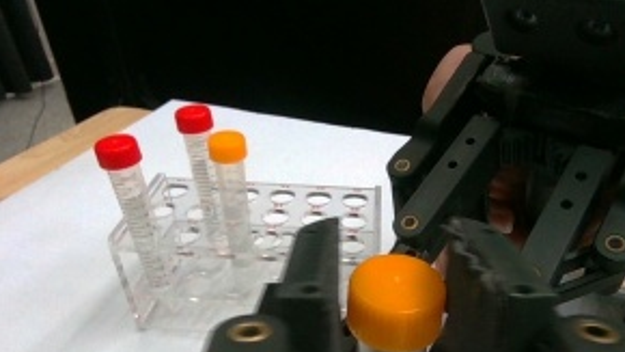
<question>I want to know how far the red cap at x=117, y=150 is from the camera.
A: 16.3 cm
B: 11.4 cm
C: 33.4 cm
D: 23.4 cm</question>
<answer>D: 23.4 cm</answer>
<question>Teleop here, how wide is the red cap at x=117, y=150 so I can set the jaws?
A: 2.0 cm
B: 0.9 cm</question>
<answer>A: 2.0 cm</answer>
